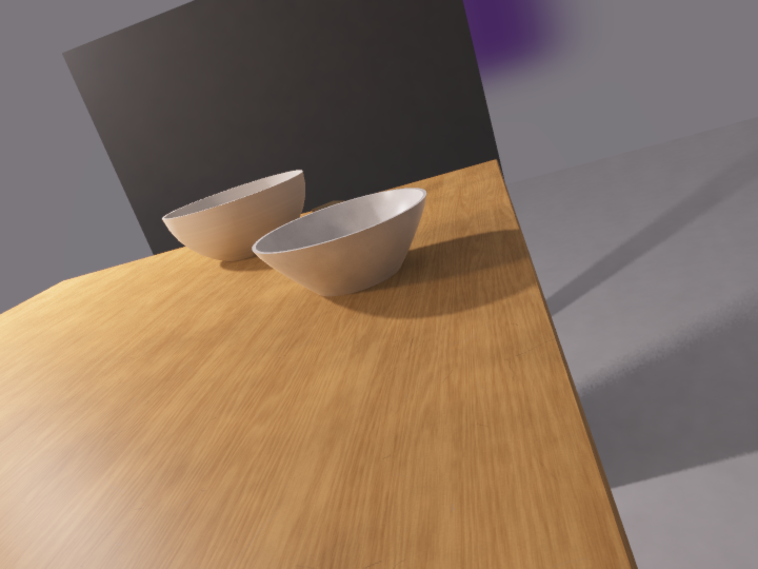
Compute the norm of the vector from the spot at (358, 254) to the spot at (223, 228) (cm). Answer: 30.0 centimeters
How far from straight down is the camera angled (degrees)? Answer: 72 deg
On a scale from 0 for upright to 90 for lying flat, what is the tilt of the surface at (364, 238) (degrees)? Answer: 27 deg
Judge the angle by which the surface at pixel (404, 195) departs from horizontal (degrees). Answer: 64 deg
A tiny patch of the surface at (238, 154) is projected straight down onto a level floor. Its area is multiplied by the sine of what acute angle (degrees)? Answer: 0 deg
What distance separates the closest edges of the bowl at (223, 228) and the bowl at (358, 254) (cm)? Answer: 13.7 centimeters
